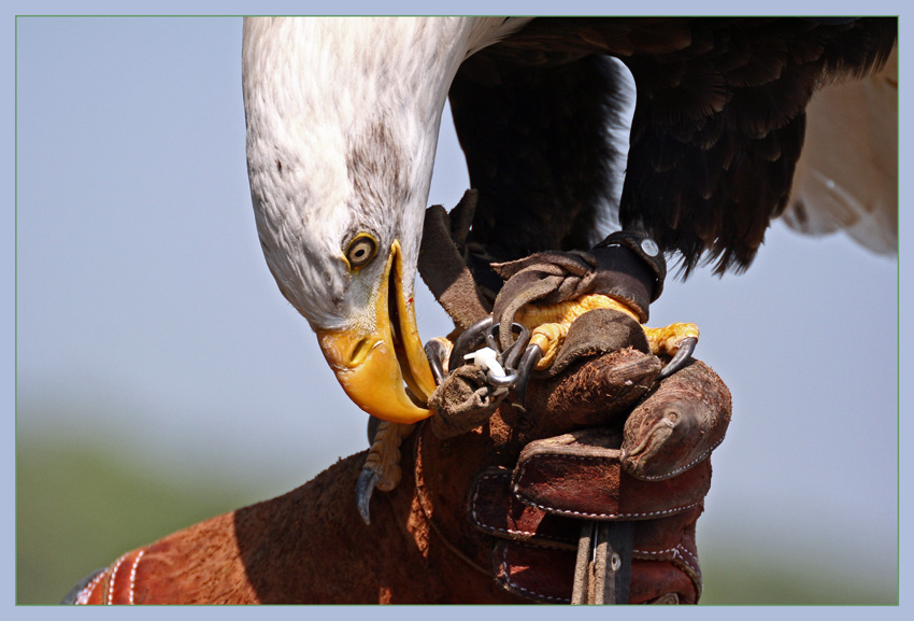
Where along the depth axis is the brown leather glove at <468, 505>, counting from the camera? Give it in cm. Roughly 50 centimetres.
